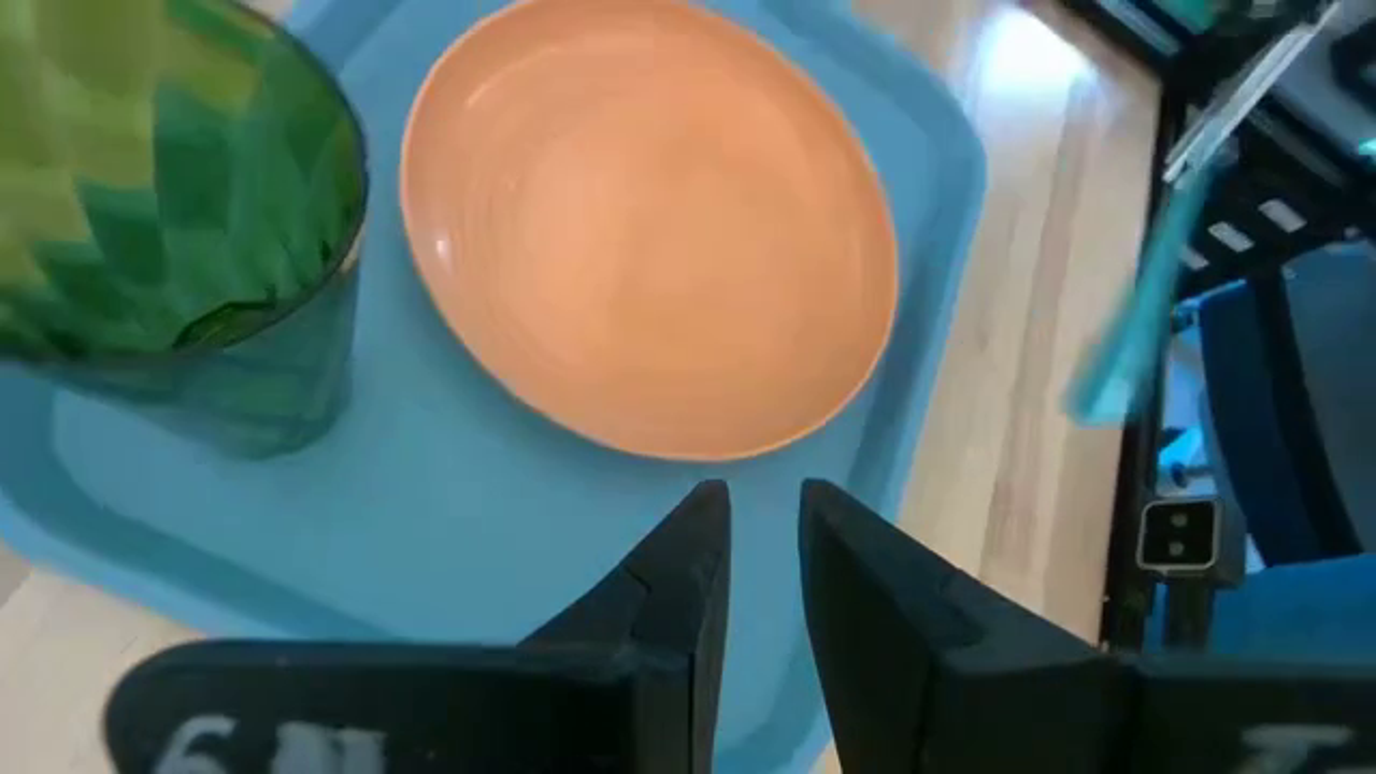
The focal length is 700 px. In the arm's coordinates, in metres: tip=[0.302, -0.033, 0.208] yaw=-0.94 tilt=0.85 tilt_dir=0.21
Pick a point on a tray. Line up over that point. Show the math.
Tray: at (446, 519)
Spot straight below the gripper: (505, 621)
Gap right in the image ≈ -0.029 m
Gap up in the image ≈ 0.038 m
Image right, in the arm's axes = (cos(yaw), sin(yaw)) = (cos(-0.94), sin(-0.94)) = (0.590, -0.808)
Image up, in the arm's axes = (-sin(yaw), cos(yaw)) = (0.808, 0.590)
Move = gap right × image right + gap up × image up = -0.029 × (0.590, -0.808) + 0.038 × (0.808, 0.590) = (0.014, 0.046) m
Goal = tip + move = (0.302, -0.033) + (0.014, 0.046) = (0.316, 0.013) m
Length of the move = √(0.014² + 0.046²) = 0.048 m
Already lined up (within 0.02 m)? 0.048 ≥ 0.02, so no
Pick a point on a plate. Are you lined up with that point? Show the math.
Plate: at (648, 207)
Spot straight below the gripper: (505, 621)
Gap right in the image ≈ 0.046 m
Gap up in the image ≈ 0.202 m
Image right, in the arm's axes = (cos(yaw), sin(yaw)) = (cos(-0.94), sin(-0.94)) = (0.590, -0.808)
Image up, in the arm's axes = (-sin(yaw), cos(yaw)) = (0.808, 0.590)
Move = gap right × image right + gap up × image up = 0.046 × (0.590, -0.808) + 0.202 × (0.808, 0.590) = (0.190, 0.082) m
Goal = tip + move = (0.302, -0.033) + (0.190, 0.082) = (0.492, 0.049) m
Length of the move = √(0.190² + 0.082²) = 0.207 m
Lined up (within 0.02 m)? 0.207 ≥ 0.02, so no
